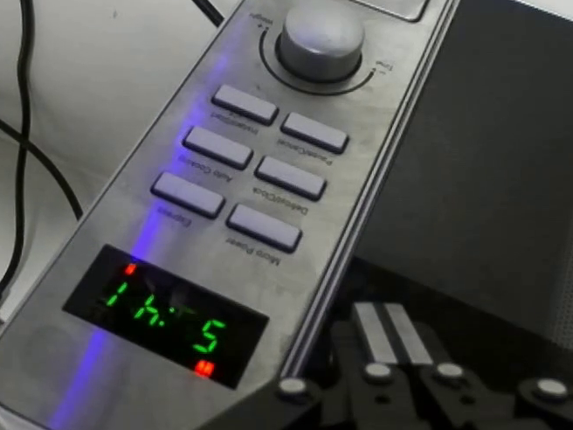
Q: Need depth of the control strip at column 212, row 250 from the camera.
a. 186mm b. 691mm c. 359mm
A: a. 186mm
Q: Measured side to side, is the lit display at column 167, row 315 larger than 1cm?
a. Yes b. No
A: a. Yes
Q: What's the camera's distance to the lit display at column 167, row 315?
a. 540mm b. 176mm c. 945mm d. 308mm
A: b. 176mm
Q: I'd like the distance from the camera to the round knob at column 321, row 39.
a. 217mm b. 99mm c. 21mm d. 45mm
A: a. 217mm
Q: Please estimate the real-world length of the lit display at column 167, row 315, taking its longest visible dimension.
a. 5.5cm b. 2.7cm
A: a. 5.5cm
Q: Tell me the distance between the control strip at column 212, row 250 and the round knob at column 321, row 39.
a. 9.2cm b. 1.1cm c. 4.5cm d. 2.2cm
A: a. 9.2cm
